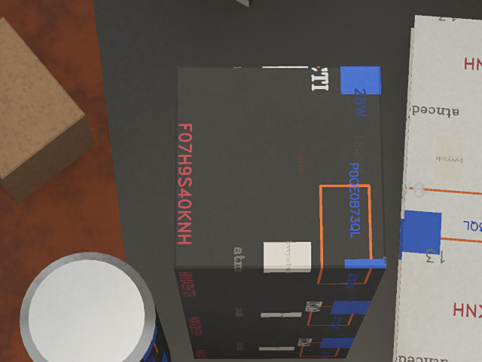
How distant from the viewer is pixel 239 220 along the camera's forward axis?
0.498 metres

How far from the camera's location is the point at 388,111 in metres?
0.727

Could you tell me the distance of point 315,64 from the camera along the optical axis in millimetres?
734

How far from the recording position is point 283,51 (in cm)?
73.6

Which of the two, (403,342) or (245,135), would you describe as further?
(403,342)

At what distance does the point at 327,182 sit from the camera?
1.644 ft

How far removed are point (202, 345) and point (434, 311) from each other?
0.112m

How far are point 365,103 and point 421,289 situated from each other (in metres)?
0.197

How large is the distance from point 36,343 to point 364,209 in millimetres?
146

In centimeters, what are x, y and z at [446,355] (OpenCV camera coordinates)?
(9.6, 8.1, 67.7)

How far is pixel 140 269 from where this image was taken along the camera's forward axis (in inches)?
27.80

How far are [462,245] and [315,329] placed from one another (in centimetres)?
11.1

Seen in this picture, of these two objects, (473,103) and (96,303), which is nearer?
(96,303)

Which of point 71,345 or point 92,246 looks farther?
point 92,246

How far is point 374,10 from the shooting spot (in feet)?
2.433

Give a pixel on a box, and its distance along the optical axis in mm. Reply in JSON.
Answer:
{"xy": [278, 208], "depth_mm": 499}

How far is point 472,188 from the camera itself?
698mm

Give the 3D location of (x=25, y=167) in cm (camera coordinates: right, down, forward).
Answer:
(-10.0, -0.6, 67.8)
